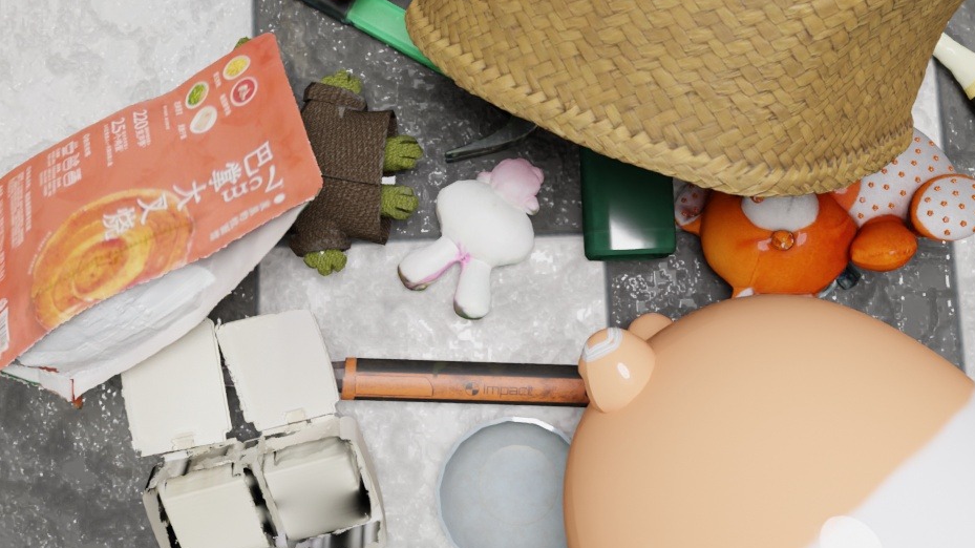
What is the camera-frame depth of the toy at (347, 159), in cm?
65.7
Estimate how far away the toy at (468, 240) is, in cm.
67.4
